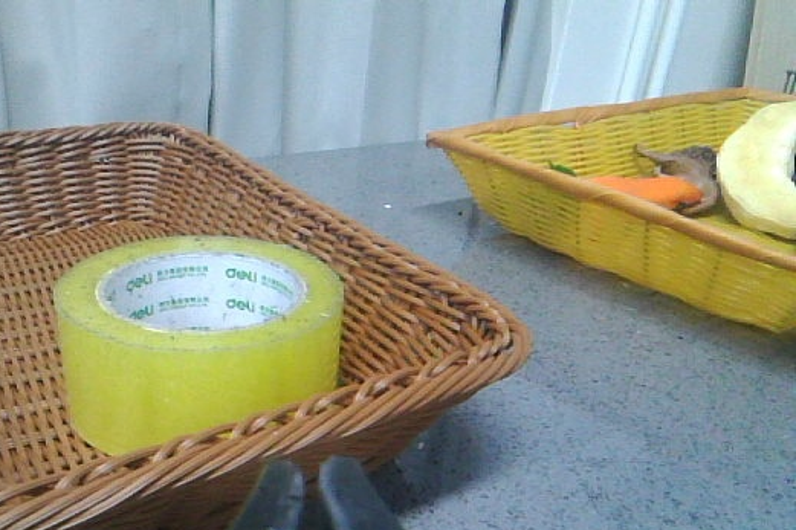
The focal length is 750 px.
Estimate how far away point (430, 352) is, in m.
0.31
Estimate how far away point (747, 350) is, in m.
0.41
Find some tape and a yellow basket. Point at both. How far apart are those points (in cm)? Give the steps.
Tape: at (190, 335), depth ≈ 25.8 cm
Yellow basket: at (732, 271), depth ≈ 38.7 cm
Offset in the image plane ≈ 25.9 cm
Depth offset = 38.7 − 25.8 = 12.9 cm
Straight-line distance = √(offset in the image plane² + depth offset²) = √(25.9² + 12.9²) = 28.9 cm
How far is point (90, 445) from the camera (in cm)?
28.6
